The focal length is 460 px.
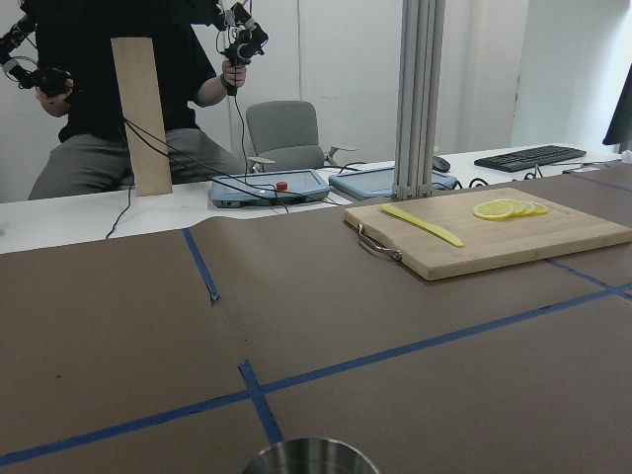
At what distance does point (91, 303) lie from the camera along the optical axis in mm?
489

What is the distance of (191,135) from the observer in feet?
5.043

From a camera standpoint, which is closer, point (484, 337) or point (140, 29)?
point (484, 337)

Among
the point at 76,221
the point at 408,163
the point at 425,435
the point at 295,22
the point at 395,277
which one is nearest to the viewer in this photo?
the point at 425,435

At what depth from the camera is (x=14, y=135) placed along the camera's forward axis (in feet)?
6.977

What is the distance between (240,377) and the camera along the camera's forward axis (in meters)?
0.372

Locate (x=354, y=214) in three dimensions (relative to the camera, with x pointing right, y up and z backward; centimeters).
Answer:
(5.6, 3.7, -69.0)

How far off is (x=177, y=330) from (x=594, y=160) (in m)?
1.603

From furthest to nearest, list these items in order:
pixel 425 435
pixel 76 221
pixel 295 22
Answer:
pixel 295 22
pixel 76 221
pixel 425 435

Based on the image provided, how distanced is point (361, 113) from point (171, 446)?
2.754m

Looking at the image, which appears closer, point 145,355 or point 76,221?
point 145,355

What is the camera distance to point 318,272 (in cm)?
55.2

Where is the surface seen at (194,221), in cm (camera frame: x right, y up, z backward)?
(-27.9, 4.1, -104.6)

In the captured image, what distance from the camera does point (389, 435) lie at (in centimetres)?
31.3

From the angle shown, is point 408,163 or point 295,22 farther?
point 295,22

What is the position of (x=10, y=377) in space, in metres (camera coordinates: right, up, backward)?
(-0.252, -0.114, -0.376)

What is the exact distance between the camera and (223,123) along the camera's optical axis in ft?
8.337

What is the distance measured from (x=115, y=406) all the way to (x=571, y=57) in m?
2.890

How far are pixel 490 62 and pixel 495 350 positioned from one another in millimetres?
2535

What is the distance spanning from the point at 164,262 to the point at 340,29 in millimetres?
2420

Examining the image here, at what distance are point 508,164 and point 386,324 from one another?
1197mm

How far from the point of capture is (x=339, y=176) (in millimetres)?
1284

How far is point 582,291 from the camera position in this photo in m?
0.496
